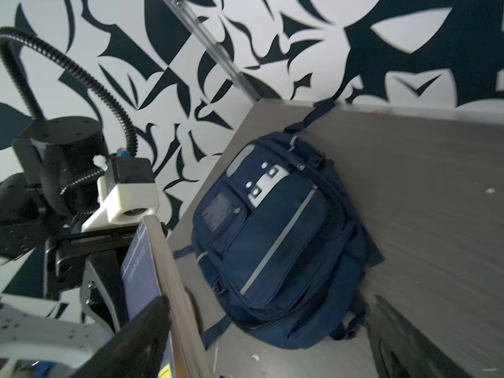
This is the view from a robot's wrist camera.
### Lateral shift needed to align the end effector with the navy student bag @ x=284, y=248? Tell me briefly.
Probably 1.1 inches right.

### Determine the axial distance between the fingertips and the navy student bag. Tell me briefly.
Close to 9.9 inches.

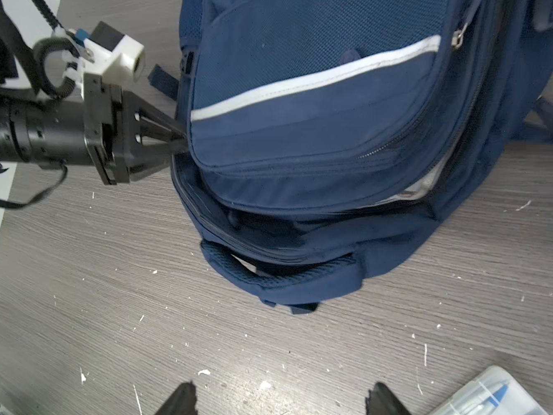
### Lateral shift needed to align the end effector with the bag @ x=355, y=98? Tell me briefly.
Probably 1.6 inches right.

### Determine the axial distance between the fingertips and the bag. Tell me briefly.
Close to 4.6 inches.

